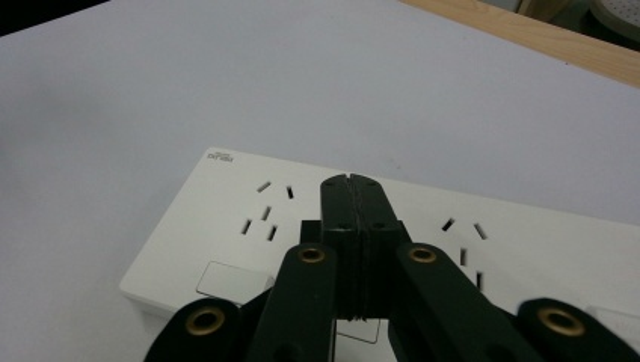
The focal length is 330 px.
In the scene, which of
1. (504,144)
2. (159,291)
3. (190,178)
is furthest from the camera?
(504,144)

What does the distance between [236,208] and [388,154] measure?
0.329 feet

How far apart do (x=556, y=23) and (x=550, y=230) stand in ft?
5.626

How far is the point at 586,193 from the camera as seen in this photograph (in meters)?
0.180

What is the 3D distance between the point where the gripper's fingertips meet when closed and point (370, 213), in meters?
0.030

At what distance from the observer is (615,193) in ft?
0.587

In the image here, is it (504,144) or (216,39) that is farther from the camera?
(216,39)

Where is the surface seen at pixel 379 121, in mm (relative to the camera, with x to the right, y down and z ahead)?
(41, -40, 223)

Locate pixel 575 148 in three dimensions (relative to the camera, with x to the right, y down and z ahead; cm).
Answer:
(15.8, -2.0, 20.0)

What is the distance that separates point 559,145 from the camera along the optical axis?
0.202 metres

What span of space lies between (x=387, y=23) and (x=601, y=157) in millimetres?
202

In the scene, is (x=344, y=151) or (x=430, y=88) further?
(x=430, y=88)

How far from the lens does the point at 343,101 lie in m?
0.238

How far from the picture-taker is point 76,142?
226mm

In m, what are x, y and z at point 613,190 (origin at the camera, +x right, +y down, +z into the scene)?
(0.163, 0.006, 0.180)

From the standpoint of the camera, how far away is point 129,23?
1.086 feet

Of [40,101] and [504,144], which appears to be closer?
[504,144]

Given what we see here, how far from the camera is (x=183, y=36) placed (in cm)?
30.7

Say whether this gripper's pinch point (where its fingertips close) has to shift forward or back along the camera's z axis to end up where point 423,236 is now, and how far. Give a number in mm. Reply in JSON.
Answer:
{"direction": "forward", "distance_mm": 30}

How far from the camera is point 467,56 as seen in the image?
0.264 meters

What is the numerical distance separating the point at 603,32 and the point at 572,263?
1725 mm

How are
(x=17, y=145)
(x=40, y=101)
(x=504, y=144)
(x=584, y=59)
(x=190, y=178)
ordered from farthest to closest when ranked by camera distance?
(x=584, y=59) → (x=40, y=101) → (x=17, y=145) → (x=504, y=144) → (x=190, y=178)

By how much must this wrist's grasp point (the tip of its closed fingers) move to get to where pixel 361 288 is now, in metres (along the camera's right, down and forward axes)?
(0.001, 0.019, -0.036)

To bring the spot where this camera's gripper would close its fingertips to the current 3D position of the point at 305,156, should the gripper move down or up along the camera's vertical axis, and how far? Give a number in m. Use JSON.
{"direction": "up", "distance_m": 0.022}

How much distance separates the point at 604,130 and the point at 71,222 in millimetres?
328

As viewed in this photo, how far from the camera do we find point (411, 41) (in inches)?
11.13

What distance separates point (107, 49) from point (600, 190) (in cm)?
39.2
